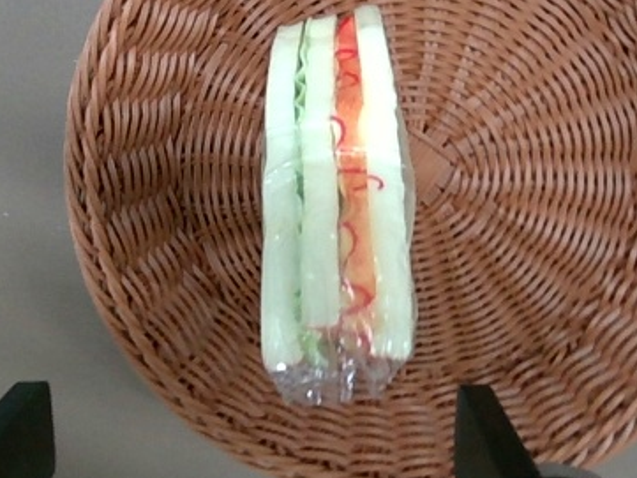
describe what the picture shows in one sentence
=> A plastic-wrapped sandwich with green and orange-red filling lies in a brown wicker basket on a grey surface, with dark gripper fingers at the bottom edge.
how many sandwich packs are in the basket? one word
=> One
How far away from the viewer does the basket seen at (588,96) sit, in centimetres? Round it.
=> 31 cm
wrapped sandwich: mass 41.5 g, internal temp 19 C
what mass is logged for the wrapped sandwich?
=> The wrapped sandwich's logged mass is 41.5 g.
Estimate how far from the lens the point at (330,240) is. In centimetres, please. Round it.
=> 23 cm
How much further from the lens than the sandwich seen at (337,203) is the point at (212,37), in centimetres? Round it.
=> 7 cm
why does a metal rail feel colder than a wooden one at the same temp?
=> Metal conducts heat away from your hand faster than wood does.
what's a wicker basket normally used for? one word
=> Storage
